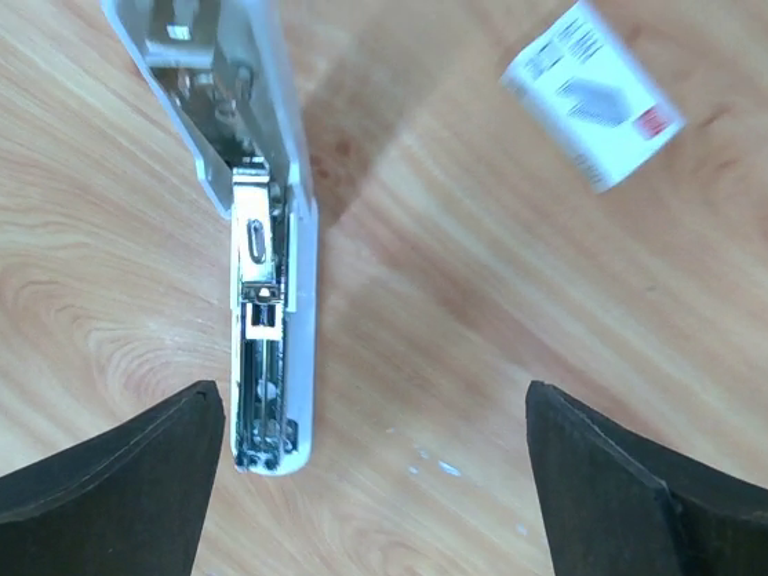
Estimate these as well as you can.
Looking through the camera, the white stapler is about 111 millimeters away.
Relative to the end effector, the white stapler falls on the left.
